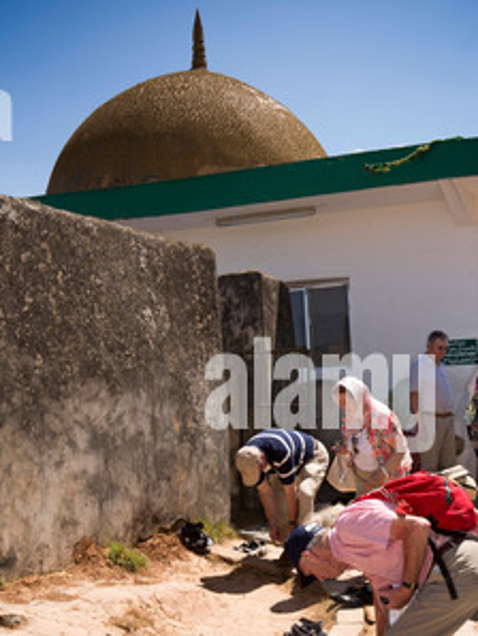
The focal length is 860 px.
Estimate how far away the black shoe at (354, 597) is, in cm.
664.1
